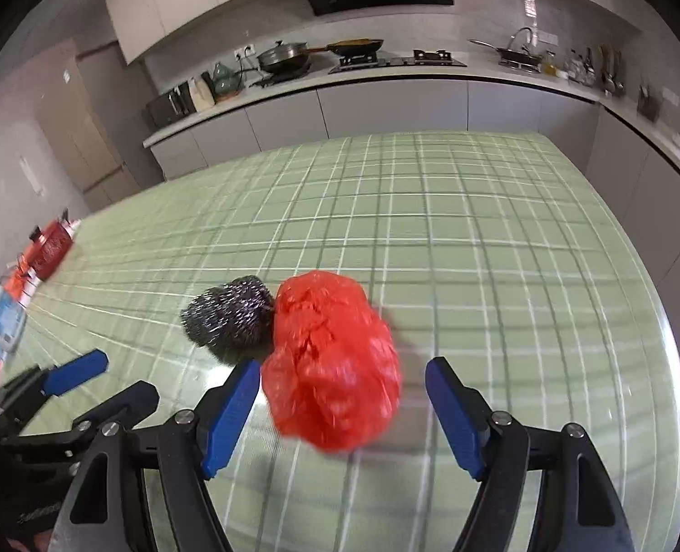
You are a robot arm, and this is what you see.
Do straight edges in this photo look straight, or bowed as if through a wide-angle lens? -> Bowed, like a wide-angle lens
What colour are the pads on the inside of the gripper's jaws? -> Blue
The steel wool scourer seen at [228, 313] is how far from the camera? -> 15.8 centimeters from the camera.
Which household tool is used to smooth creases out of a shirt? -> An iron
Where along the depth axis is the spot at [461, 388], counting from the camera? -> 8.4 centimeters or so.
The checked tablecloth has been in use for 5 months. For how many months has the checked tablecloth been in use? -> It has been in use for 5 months.
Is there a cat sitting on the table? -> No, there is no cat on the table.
